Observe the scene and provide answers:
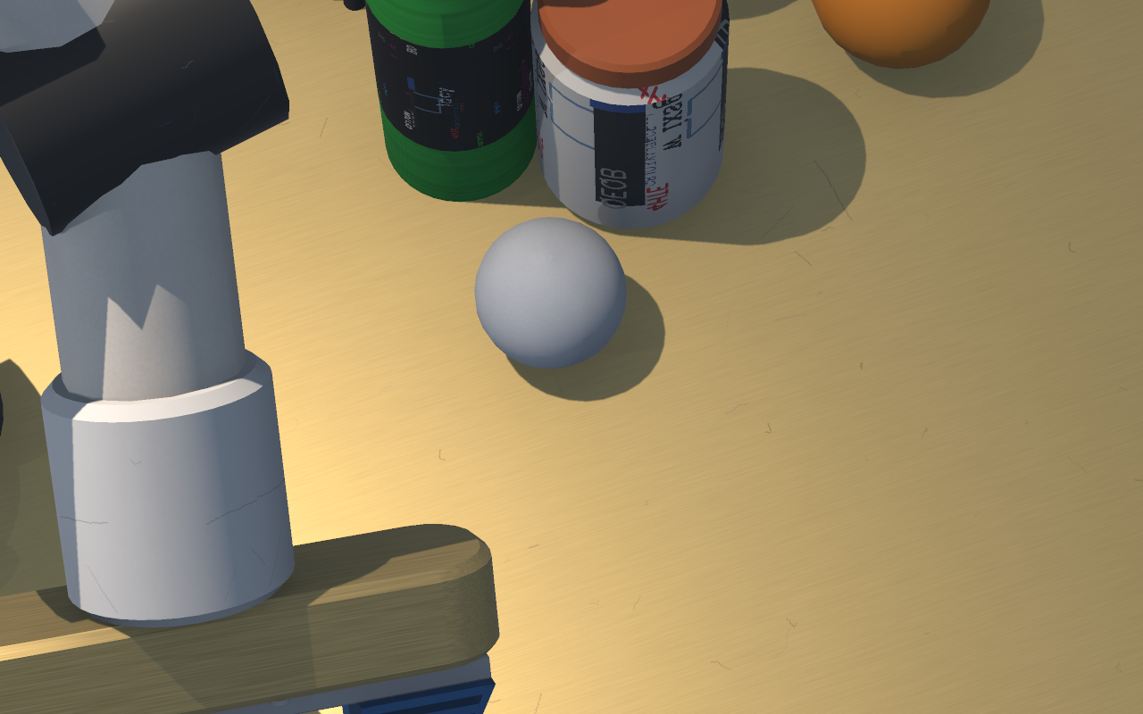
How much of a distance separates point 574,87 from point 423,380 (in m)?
0.135

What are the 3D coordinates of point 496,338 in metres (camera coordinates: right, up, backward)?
(-0.028, 0.007, -1.223)

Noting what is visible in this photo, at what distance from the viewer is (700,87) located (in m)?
1.195

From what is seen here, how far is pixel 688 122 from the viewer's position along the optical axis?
1.211m

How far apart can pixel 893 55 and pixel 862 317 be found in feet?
0.336

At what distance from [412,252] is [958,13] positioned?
0.228 metres

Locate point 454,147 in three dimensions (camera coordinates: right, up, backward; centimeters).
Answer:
(-4.4, 7.9, -124.5)

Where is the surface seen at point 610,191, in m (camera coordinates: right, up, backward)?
(0.015, 0.062, -1.245)

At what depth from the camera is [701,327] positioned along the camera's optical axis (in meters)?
1.258

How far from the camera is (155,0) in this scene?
69.8cm

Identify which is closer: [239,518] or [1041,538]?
[239,518]

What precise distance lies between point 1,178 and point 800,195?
0.312 meters

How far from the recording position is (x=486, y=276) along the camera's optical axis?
1219mm

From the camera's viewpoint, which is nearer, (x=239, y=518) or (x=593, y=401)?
(x=239, y=518)

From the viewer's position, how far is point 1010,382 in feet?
4.087

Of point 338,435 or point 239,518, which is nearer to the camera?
point 239,518

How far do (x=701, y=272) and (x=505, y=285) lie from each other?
94 millimetres

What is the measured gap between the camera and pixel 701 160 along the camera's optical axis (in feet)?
4.087

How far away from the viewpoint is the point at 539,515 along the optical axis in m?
1.226

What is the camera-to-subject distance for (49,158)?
69.6 cm

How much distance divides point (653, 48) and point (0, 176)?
282mm
